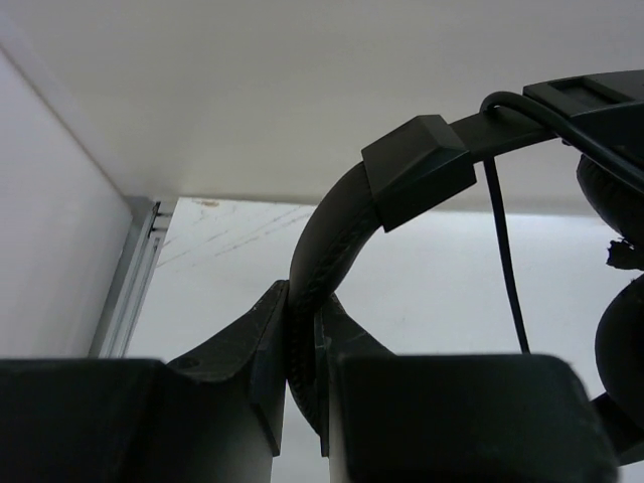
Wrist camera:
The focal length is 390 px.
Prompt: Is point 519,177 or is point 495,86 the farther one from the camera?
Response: point 519,177

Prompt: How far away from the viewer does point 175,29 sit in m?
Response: 0.386

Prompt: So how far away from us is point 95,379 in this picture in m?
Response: 0.034

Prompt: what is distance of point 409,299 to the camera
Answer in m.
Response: 0.548

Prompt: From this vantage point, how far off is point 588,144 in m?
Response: 0.090

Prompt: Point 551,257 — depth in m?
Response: 0.562

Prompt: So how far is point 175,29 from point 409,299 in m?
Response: 0.424

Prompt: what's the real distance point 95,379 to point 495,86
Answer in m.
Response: 0.469

